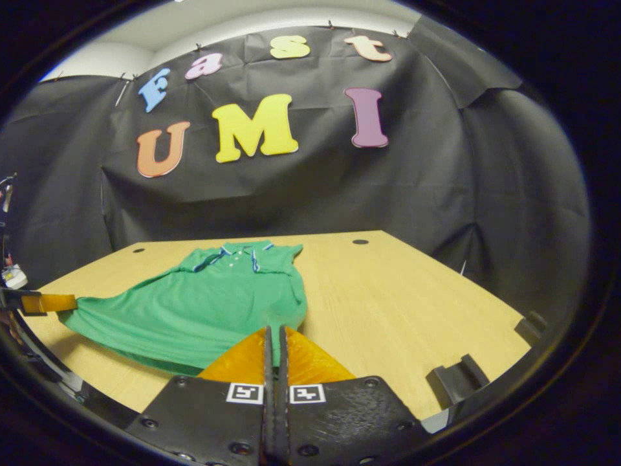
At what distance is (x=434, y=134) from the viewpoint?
2.176 feet

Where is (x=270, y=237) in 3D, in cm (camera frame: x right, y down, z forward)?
(-15.8, 1.9, 79.8)

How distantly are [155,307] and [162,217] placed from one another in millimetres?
704

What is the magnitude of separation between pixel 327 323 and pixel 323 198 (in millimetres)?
614

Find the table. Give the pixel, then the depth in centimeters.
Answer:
[413, 304], 30.1 centimeters

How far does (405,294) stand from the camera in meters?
0.339

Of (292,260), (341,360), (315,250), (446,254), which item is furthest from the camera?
(446,254)

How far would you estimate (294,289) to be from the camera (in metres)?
0.358

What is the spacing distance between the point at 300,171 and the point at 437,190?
0.568 m

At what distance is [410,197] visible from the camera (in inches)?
29.62

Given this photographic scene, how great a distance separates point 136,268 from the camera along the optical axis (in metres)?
0.443

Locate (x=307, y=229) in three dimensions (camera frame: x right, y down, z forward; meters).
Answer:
(-0.011, -0.017, 0.847)

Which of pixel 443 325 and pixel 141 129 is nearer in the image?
pixel 443 325

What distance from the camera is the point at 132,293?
0.970 ft

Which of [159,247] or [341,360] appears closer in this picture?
[341,360]

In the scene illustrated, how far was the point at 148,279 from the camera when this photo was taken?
35.8 cm

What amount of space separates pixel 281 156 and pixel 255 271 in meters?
0.526

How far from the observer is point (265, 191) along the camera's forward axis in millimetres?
786

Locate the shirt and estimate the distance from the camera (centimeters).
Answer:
[206,304], 30.7 centimeters
